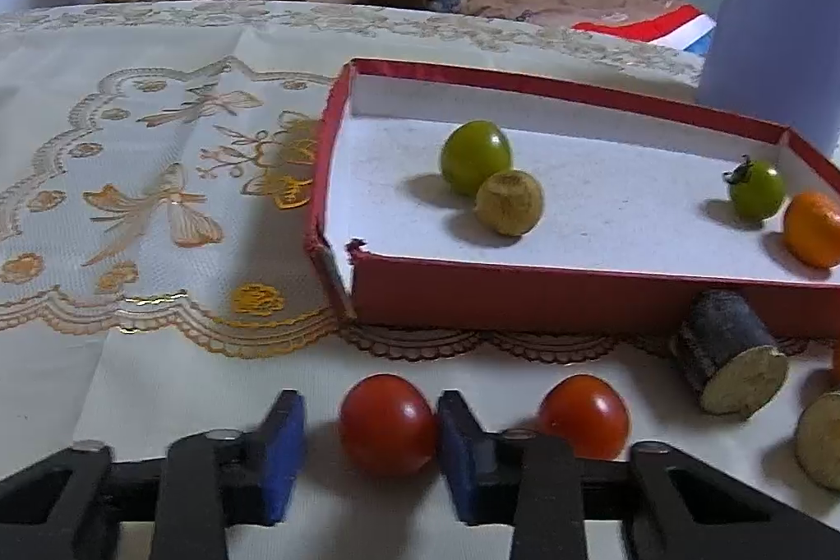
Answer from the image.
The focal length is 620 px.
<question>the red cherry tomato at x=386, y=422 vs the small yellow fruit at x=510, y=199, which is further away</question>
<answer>I think the small yellow fruit.</answer>
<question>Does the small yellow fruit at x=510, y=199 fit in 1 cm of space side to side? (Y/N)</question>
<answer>N</answer>
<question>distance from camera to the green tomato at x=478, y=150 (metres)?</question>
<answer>That's 0.268 m.</answer>
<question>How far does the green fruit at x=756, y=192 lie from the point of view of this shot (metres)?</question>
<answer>The camera is 0.282 m from the green fruit at x=756, y=192.</answer>
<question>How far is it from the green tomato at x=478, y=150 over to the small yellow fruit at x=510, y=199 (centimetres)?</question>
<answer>About 3.3 cm apart.</answer>
